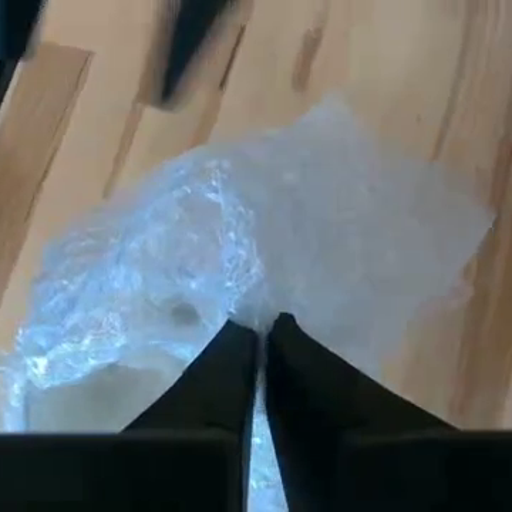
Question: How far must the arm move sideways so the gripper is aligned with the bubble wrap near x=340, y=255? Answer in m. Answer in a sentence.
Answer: The sideways correction needed to align the end effector with the bubble wrap near x=340, y=255 is 0.050 meters to the right.

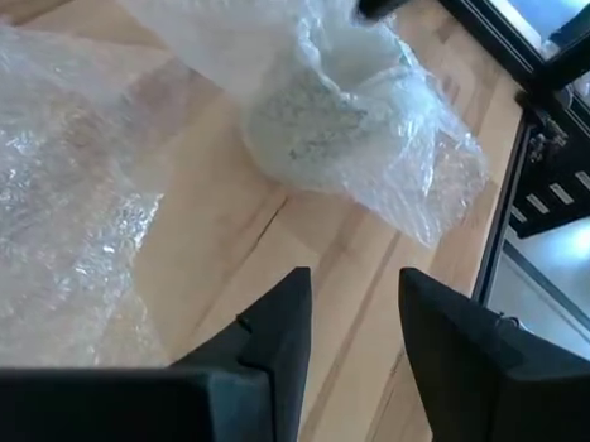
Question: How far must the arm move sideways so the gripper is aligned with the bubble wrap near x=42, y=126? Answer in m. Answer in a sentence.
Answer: The sideways correction needed to align the end effector with the bubble wrap near x=42, y=126 is 0.173 meters to the left.

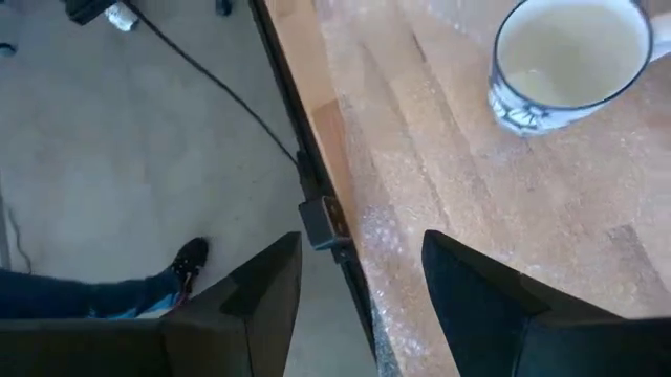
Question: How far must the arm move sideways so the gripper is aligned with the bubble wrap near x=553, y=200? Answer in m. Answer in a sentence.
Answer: The sideways correction needed to align the end effector with the bubble wrap near x=553, y=200 is 0.181 meters to the right.

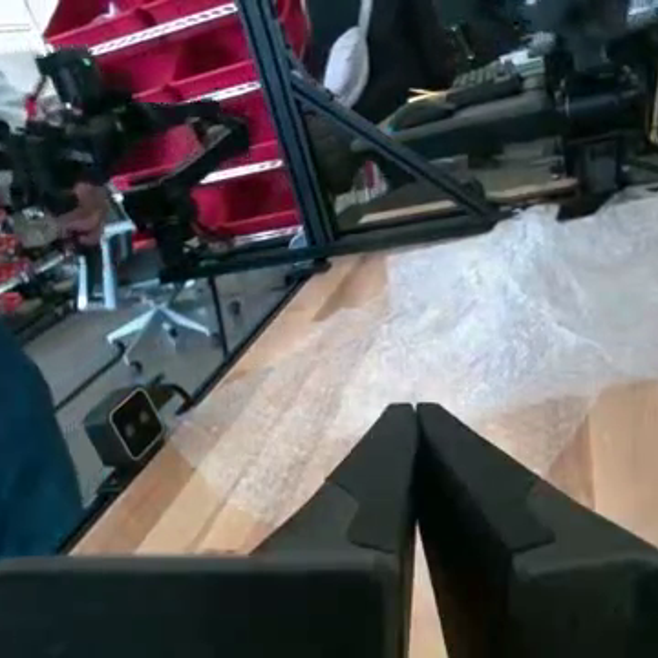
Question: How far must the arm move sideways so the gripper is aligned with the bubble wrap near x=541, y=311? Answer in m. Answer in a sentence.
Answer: The sideways correction needed to align the end effector with the bubble wrap near x=541, y=311 is 0.136 meters to the right.

